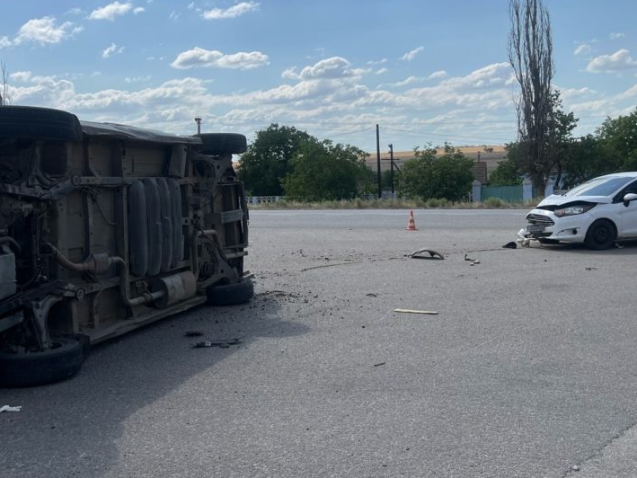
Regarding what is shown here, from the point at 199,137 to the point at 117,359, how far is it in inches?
138

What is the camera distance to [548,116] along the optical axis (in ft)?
154

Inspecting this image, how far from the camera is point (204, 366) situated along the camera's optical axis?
7.01 metres

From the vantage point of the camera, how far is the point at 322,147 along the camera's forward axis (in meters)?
76.0

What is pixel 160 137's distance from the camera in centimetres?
863

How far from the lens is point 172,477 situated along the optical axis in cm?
445

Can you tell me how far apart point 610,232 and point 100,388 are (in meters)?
11.5

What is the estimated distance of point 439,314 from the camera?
9.06 m

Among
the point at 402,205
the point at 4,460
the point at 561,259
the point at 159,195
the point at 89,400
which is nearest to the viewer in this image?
the point at 4,460

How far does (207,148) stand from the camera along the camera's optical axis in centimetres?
996

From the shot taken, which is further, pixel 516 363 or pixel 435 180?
pixel 435 180

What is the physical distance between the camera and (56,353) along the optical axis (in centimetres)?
638

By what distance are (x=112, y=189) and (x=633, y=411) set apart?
200 inches

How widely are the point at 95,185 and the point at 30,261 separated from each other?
3.45ft

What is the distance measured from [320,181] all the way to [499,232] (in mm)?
52799

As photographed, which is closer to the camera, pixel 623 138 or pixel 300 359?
pixel 300 359

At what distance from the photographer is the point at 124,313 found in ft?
27.0

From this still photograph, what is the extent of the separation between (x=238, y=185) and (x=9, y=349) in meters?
4.62

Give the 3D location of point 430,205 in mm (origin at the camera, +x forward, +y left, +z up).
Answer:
(42770, -6012, 1809)

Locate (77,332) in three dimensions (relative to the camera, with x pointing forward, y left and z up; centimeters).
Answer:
(726, 216, -84)

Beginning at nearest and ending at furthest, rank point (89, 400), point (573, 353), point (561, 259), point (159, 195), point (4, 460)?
point (4, 460), point (89, 400), point (573, 353), point (159, 195), point (561, 259)

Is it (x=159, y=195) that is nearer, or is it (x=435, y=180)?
(x=159, y=195)

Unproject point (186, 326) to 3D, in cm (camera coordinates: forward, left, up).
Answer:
(886, 145, -96)
